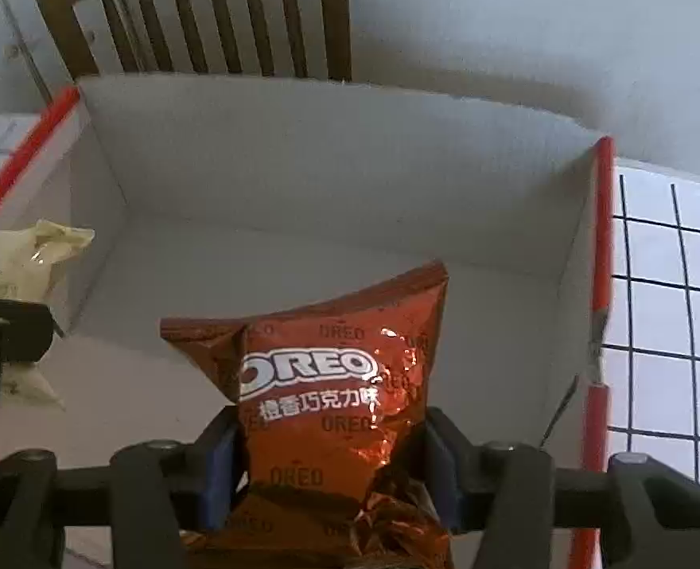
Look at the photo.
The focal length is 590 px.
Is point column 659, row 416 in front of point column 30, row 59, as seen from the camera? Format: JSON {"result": true}
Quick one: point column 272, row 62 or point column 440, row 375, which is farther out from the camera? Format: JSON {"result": "point column 272, row 62"}
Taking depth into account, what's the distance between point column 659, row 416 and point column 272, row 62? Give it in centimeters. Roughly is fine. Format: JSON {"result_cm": 83}
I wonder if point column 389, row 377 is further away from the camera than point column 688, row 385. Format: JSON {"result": false}
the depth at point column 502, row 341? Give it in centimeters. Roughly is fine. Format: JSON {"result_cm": 30}
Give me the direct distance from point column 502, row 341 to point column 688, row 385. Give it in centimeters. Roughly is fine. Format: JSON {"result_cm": 11}
